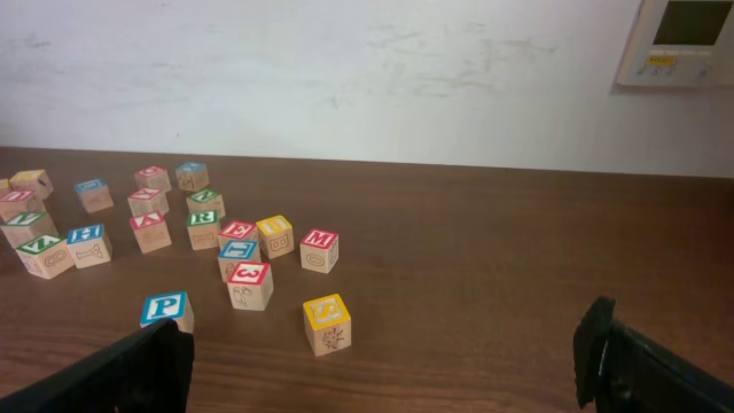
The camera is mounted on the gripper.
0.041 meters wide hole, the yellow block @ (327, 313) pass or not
Yes.
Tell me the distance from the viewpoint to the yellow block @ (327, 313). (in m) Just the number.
0.290
